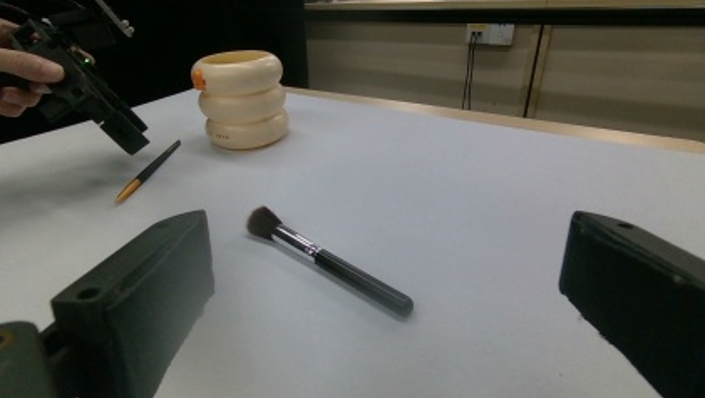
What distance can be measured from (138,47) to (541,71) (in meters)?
1.34

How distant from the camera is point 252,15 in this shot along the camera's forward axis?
3.972ft

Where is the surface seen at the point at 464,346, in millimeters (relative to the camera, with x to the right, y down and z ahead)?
(60, 80, 195)

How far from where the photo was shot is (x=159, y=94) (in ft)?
3.17

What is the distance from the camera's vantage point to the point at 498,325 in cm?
20.5

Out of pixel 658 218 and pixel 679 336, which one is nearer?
pixel 679 336

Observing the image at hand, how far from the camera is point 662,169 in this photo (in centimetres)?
34.4

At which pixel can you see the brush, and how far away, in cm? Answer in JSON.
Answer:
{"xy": [329, 265], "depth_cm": 24.3}

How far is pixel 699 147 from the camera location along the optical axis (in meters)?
0.42

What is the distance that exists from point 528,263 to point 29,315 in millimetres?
327

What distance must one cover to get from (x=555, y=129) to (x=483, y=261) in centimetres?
33.6

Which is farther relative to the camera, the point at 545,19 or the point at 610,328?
the point at 545,19

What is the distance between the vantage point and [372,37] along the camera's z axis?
1.58 meters

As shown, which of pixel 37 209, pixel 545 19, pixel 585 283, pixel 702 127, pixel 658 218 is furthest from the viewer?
pixel 702 127

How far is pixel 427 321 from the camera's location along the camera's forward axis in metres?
0.21

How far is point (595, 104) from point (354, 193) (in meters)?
1.39

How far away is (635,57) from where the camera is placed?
4.006 ft

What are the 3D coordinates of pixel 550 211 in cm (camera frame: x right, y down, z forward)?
(16.2, 1.0, 29.6)
